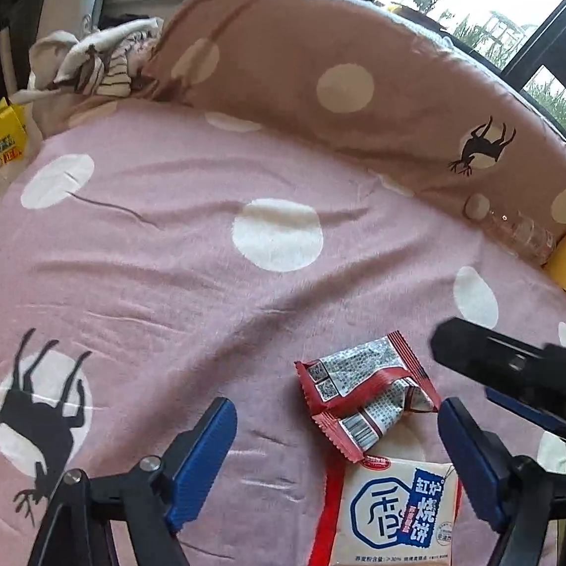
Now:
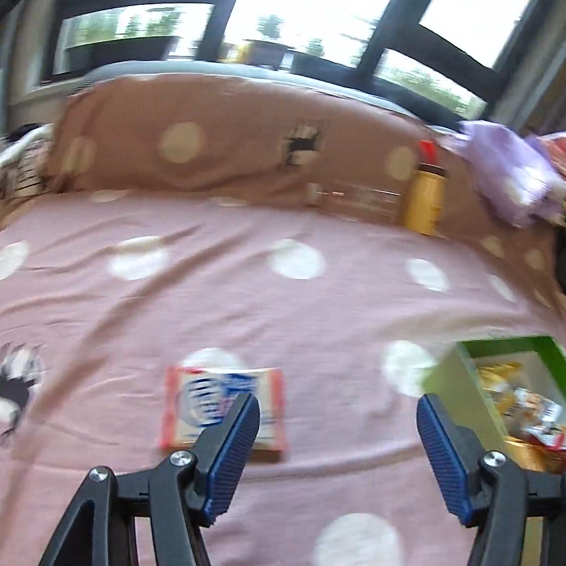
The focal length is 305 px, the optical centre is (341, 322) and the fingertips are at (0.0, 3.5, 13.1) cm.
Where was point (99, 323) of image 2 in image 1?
[215, 345]
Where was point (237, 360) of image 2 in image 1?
[424, 450]
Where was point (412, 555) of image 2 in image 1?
out of view
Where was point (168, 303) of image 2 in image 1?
[328, 329]
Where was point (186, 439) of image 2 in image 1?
[350, 563]
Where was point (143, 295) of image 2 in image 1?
[292, 309]
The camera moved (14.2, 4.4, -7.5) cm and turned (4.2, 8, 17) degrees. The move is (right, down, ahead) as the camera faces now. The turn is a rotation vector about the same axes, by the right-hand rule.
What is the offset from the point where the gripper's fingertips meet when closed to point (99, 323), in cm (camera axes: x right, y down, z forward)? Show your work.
Same point in image 1: (215, 345)
Lens distortion: noticeable, but triangulation still works here
Corrected for the turn = (215, 345) rotated by (-4.2, -8, -17) degrees = (177, 415)
Disparity in y = 415 - 323 = 92 px
Pixels from centre = 415 - 322 = 93 px
Depth = (focal length * move down - pixels from centre * move ahead) / disparity = (305 * 4.4 - 93 * (-7.5)) / 92 = (1342 - (-697.5)) / 92 = 2039.5 / 92 = 22.2 cm
Right of the camera ≈ -23.1 cm
Down from the camera ≈ 0.1 cm
From the fingertips = (right, down, depth) - fingertips = (-23.1, 0.1, 22.2) - (0.0, 3.5, 13.1) = (-23.1, -3.4, 9.1) cm
Is that point where the fingertips would close? no
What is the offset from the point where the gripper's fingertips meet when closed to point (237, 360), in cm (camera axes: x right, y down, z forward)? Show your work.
Same point in image 1: (424, 450)
Lens distortion: noticeable, but triangulation still works here
Corrected for the turn = (424, 450) rotated by (-4.2, -8, -17) degrees = (419, 448)
Disparity in x = 419 - 237 = 182 px
Pixels from centre = 419 - 341 = 78 px
Depth = (focal length * move right - pixels from centre * move ahead) / disparity = (305 * 14.2 - 78 * (-7.5)) / 182 = (4331 - (-585)) / 182 = 4916 / 182 = 27.0 cm
Right of the camera ≈ -9.7 cm
Down from the camera ≈ 3.6 cm
From the fingertips = (right, down, depth) - fingertips = (-9.7, 3.6, 27.0) - (0.0, 3.5, 13.1) = (-9.7, 0.1, 13.9) cm
Is that point where the fingertips would close? no
